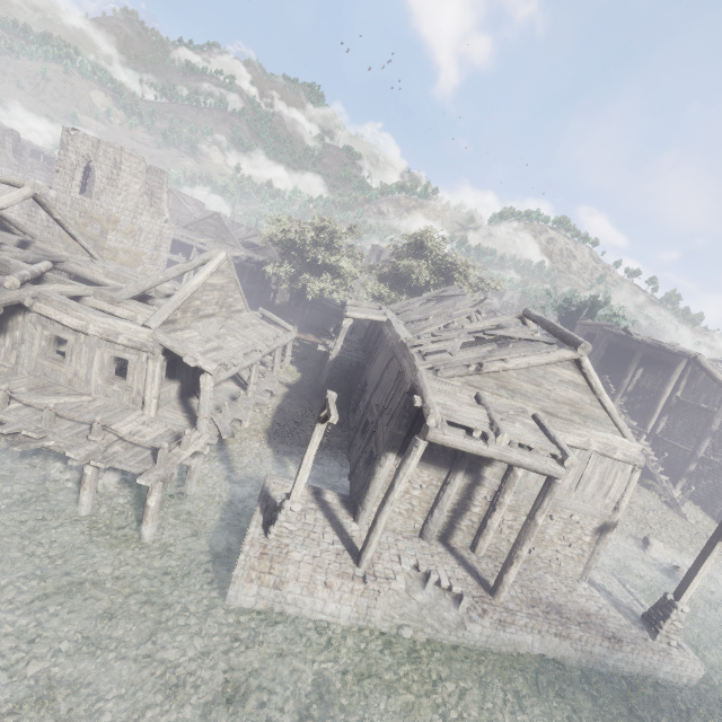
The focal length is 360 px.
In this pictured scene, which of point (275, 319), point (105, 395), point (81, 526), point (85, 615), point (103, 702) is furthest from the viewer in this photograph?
point (275, 319)

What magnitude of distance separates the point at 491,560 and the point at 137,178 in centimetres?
3288

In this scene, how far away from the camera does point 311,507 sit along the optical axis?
1288 centimetres

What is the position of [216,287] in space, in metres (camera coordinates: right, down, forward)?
(-6.48, -3.30, 16.12)

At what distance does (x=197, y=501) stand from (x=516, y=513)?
38.9ft

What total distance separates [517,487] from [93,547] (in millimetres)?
13864

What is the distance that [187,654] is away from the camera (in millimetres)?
8570

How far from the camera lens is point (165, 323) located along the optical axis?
13438mm

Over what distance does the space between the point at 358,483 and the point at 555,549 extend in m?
8.24

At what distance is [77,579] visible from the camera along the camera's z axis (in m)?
9.50

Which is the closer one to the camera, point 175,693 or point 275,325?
point 175,693

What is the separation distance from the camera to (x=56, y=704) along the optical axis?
716cm

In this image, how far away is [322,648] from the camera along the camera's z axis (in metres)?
9.74

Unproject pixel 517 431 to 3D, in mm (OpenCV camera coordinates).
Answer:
(4849, 2188, 11203)

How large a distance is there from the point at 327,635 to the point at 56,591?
23.1 feet

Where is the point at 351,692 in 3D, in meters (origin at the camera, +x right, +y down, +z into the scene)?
(-0.24, 8.23, 8.97)

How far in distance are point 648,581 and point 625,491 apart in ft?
21.9

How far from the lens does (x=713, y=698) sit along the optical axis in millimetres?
12023

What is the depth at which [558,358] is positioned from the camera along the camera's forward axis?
467 inches

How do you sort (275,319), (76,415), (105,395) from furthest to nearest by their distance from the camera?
1. (275,319)
2. (105,395)
3. (76,415)

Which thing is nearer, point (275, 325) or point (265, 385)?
point (265, 385)

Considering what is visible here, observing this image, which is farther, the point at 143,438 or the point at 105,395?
the point at 105,395

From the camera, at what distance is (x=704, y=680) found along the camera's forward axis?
41.3 feet
